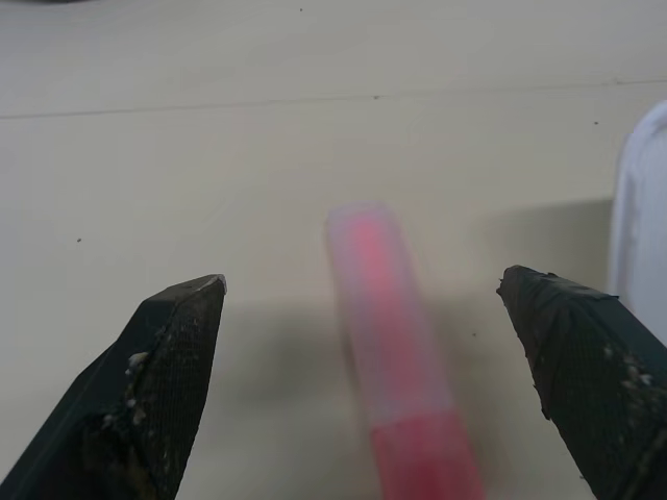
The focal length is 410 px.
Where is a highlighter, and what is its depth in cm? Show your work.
Location: (400, 416)
Edge pixels: (355, 367), (435, 349)
Apparent size = √((435 − 355)² + (367 − 349)²) = 82 px
Actual size ≈ 2.6 cm
Depth = focal length × actual size / apparent size = 410 × 2.6 / 82 = 13.0 cm
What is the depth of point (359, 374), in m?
0.132
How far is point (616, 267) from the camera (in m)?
0.098
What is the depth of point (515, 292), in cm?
9.6
